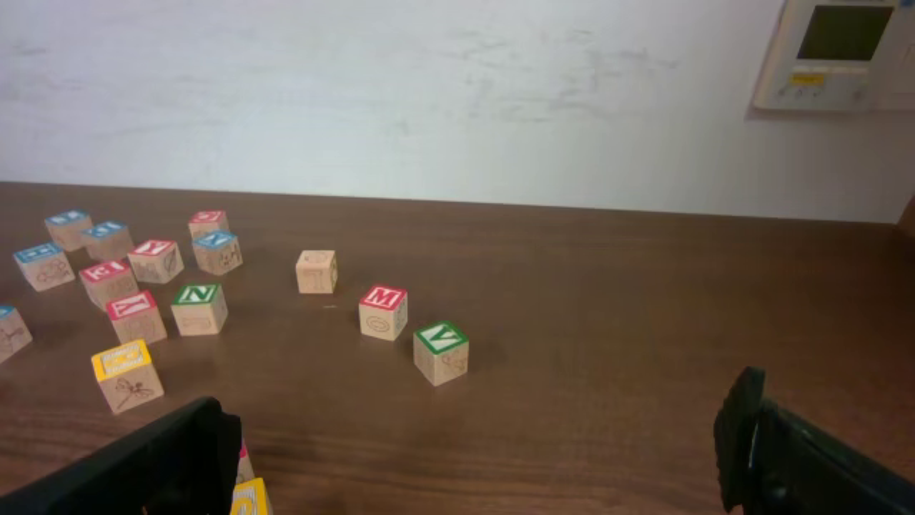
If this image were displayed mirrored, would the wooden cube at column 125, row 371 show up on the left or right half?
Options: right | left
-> right
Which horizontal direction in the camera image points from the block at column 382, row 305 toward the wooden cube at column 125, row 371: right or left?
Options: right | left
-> left
